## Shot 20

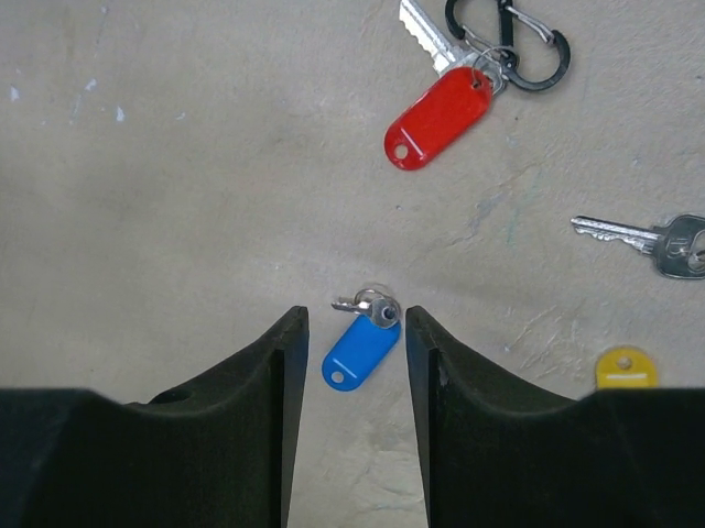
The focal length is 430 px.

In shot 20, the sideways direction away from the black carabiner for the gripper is left.
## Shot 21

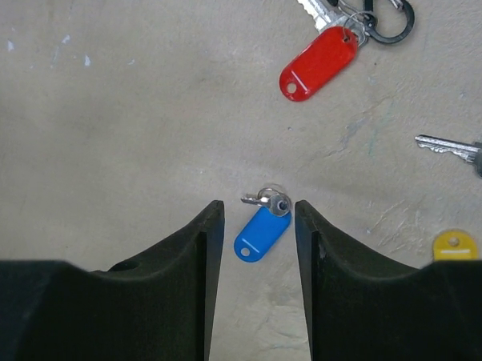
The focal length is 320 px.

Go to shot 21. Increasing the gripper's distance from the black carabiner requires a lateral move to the left.
